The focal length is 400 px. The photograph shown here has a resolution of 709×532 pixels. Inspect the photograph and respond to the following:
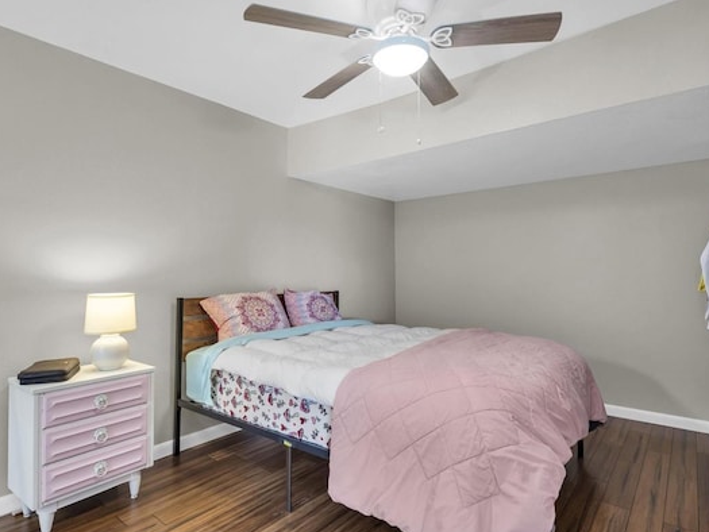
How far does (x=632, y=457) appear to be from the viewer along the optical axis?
2660 millimetres

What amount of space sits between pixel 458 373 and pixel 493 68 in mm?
1977

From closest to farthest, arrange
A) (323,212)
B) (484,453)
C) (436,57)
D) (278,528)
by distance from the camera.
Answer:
(484,453), (278,528), (436,57), (323,212)

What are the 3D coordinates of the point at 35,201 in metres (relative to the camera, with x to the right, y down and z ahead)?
(-1.84, -0.37, 2.45)

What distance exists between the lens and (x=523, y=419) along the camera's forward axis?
1.64 meters

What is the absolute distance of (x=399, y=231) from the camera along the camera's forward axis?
517cm

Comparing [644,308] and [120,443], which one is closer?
[120,443]

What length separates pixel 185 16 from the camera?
222cm

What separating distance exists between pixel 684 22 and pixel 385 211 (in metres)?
3.44

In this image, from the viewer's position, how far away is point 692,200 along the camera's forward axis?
3.11 meters

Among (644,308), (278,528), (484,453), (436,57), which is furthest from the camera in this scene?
(644,308)

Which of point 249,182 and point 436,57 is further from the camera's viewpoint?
point 249,182

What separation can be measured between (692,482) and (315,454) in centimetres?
229

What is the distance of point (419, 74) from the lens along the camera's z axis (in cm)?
216

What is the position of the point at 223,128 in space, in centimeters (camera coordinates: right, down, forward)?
(-106, -112, 335)

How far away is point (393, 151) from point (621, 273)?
7.65 ft

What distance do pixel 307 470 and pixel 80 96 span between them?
2.78 metres

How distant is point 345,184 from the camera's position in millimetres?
4220

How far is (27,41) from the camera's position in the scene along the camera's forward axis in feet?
7.99

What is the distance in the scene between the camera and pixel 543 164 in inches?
130

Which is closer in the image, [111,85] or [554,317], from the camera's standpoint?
[111,85]

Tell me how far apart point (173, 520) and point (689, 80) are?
3.46 meters

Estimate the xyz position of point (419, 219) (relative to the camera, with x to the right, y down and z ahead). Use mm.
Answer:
(822, -584, 4957)
